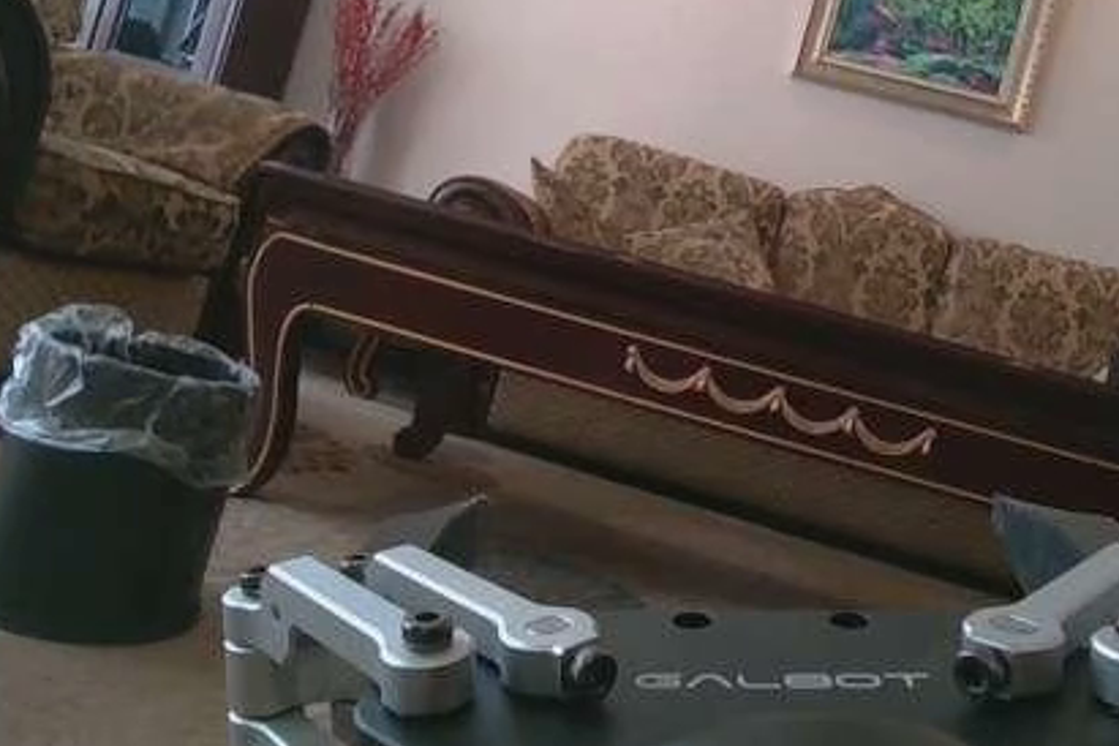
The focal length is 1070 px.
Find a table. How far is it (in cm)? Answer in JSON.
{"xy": [760, 379], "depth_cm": 151.1}
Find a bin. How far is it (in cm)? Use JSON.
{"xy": [102, 472], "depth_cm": 96.5}
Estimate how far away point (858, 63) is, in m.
3.58
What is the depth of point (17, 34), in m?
1.54
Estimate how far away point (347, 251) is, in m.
1.60
